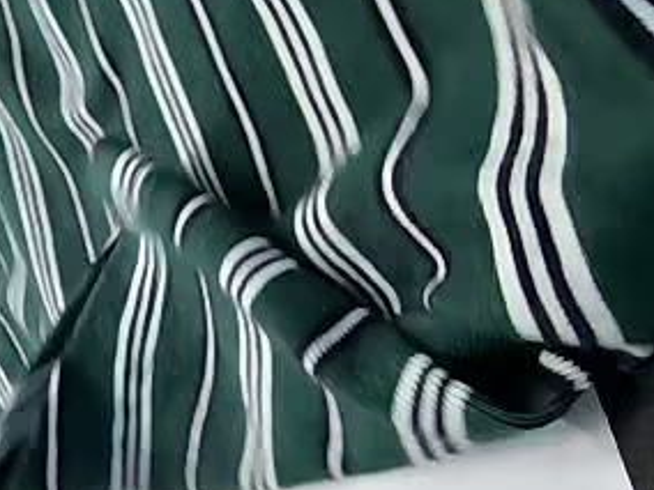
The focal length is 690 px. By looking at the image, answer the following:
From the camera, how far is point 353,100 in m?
0.114

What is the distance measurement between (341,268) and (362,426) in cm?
2.6

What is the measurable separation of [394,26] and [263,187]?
3.5cm

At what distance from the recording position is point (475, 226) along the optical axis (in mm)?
95

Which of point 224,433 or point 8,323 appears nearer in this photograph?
point 224,433

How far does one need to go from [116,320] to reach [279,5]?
0.076 m

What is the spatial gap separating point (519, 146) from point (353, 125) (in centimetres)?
2.9

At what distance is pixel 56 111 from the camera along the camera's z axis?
0.177 metres

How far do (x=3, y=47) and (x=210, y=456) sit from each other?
13.5 centimetres

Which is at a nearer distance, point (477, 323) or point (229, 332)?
point (477, 323)

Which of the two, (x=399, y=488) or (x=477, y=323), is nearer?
(x=477, y=323)

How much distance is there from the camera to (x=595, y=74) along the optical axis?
90mm

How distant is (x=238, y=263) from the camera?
0.121 m

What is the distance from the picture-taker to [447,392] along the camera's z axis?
3.77 inches

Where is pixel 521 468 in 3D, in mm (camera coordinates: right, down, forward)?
(31, 36, 117)

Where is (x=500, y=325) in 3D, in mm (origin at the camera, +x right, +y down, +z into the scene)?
(21, 10, 92)

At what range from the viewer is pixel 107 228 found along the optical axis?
16.2cm

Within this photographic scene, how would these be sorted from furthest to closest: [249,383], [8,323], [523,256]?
1. [8,323]
2. [249,383]
3. [523,256]

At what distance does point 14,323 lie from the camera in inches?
8.42

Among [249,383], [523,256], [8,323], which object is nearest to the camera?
[523,256]

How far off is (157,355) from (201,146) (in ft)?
0.152

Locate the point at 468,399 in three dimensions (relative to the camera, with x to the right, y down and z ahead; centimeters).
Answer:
(1.8, 2.0, 9.4)

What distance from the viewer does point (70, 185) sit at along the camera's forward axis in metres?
0.177
